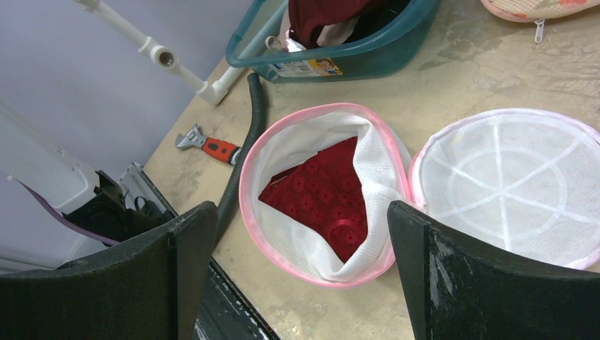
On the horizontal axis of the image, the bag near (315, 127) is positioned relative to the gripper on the right.
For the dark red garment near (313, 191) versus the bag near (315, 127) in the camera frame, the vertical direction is down.
